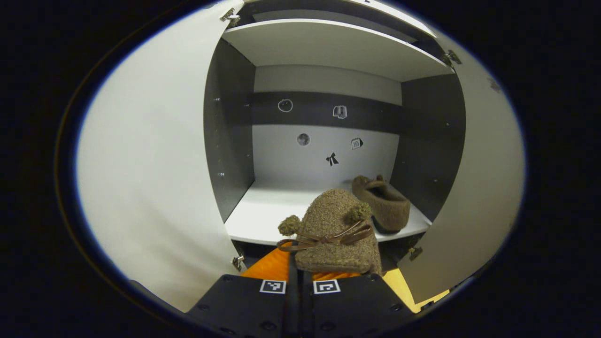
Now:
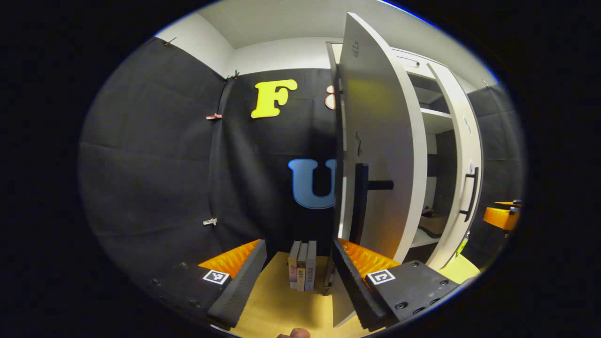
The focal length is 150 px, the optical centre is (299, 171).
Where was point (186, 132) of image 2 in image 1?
out of view
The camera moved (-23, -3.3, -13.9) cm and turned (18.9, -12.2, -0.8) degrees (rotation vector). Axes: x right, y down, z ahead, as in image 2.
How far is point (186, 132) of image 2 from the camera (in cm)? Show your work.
Match in image 1: out of view, so can't triangulate
Estimated depth: about 58.1 cm
